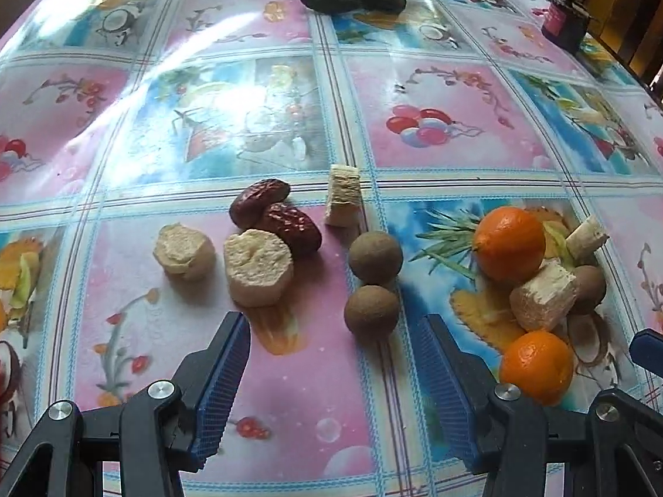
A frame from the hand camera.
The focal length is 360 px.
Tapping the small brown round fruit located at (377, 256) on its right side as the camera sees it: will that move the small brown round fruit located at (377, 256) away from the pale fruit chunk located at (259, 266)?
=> No.
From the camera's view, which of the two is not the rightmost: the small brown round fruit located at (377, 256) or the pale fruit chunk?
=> The pale fruit chunk.
